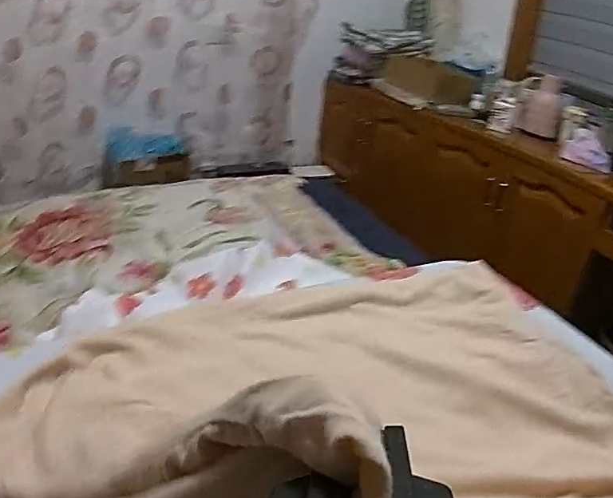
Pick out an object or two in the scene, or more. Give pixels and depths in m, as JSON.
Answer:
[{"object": "beige garment", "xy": [376, 361], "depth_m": 0.355}]

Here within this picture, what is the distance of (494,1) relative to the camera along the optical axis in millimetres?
1790

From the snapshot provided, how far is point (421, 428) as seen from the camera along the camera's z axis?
0.970 feet

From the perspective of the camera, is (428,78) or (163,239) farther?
(428,78)

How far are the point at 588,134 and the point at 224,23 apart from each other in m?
1.424

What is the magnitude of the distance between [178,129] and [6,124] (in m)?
0.719

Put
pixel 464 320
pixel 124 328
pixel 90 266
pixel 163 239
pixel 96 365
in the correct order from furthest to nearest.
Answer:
pixel 163 239 → pixel 90 266 → pixel 464 320 → pixel 124 328 → pixel 96 365

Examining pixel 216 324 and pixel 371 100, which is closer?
pixel 216 324

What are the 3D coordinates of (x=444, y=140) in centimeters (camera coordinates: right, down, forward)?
(46.8, -38.7, 164.1)

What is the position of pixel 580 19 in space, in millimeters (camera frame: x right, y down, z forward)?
(981, -909, 1506)

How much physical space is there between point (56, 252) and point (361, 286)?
80.6 centimetres

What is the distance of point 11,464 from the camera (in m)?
0.217

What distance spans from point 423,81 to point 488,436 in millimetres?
1664

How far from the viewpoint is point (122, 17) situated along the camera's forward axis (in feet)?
5.493

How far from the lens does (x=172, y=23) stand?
177.1cm

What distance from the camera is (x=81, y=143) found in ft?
5.911

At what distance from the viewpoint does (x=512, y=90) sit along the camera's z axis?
1686 millimetres

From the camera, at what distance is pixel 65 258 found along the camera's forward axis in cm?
96.1
